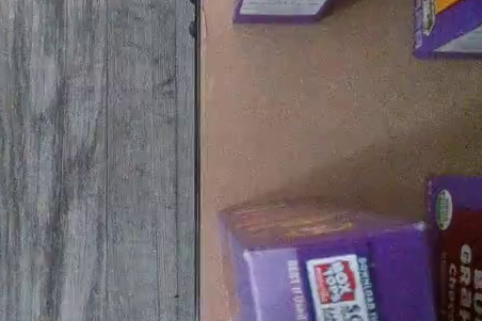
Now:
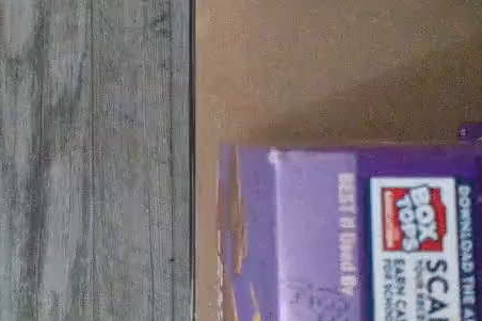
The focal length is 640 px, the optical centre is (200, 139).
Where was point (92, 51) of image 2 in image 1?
[107, 110]
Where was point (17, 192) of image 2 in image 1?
[38, 235]
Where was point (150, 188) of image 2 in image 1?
[158, 231]
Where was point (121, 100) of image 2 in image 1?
[132, 153]
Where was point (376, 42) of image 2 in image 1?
[355, 107]
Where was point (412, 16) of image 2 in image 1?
[384, 85]
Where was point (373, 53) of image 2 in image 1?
[353, 117]
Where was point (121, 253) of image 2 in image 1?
[130, 290]
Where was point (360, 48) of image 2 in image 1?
[342, 112]
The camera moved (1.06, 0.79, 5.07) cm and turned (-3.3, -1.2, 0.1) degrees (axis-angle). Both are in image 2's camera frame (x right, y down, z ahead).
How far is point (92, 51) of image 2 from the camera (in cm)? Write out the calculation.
Same point in image 1: (107, 110)
Lens distortion: small
Corrected for the turn = (107, 110) rotated by (3.3, 1.2, -0.1) degrees = (120, 73)
Parallax in x = 120 - 92 = 28 px
Pixels from centre = 120 - 200 = -80 px
Depth = (focal length * move right - pixels from centre * move ahead) / parallax = (640 * 1.06 - (-80) * 5.07) / 28 = (678.4 - (-405.6)) / 28 = 1084 / 28 = 38.7 cm
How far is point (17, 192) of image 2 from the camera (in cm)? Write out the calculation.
Same point in image 1: (38, 235)
Lens distortion: small
Corrected for the turn = (38, 235) rotated by (3.3, 1.2, -0.1) degrees = (53, 197)
Parallax in x = 53 - 17 = 36 px
Pixels from centre = 53 - 200 = -147 px
Depth = (focal length * move right - pixels from centre * move ahead) / parallax = (640 * 1.06 - (-147) * 5.07) / 36 = (678.4 - (-745.29)) / 36 = 1423.69 / 36 = 39.5 cm
